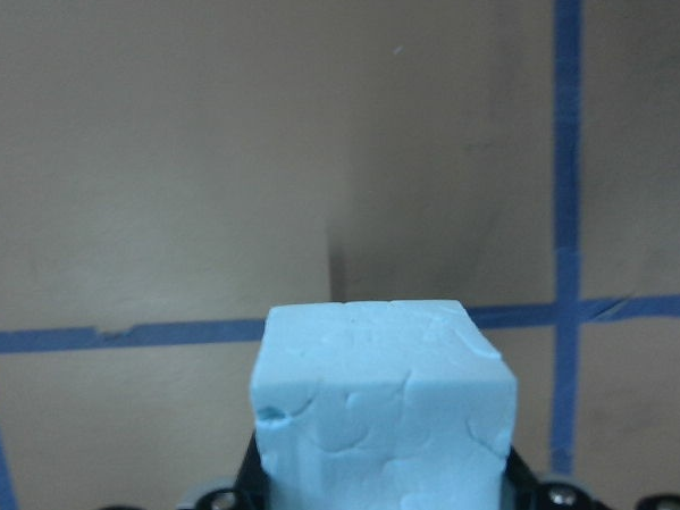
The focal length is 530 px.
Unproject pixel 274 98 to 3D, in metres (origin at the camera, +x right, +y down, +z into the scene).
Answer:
(-0.024, -0.057, 0.192)

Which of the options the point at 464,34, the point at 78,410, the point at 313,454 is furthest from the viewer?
the point at 78,410

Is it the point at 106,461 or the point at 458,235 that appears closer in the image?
the point at 458,235

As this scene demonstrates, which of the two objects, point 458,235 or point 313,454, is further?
point 458,235

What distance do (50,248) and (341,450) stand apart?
0.496 feet

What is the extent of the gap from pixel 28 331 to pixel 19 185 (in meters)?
0.06

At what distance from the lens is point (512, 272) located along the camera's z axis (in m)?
0.21

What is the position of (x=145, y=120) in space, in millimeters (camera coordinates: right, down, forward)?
(-72, -50, 194)

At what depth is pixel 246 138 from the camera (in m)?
0.20

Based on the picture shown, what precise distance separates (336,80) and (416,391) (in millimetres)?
121

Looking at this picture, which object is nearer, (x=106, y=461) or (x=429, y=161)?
(x=429, y=161)

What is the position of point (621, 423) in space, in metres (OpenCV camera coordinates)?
(0.118, 0.071, 0.222)

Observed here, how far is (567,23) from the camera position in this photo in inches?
7.31

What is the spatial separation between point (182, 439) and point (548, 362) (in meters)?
0.16

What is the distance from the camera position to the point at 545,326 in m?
0.21

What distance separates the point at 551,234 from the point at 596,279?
27 mm

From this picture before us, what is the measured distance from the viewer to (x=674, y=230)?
203 millimetres

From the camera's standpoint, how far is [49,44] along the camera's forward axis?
18.8 cm

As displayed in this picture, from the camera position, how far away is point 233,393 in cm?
22.0

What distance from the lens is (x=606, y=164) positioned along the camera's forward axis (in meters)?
0.20

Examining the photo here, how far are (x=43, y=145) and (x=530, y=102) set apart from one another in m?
0.18

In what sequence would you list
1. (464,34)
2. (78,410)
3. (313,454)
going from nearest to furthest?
(313,454) < (464,34) < (78,410)

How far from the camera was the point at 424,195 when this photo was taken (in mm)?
200
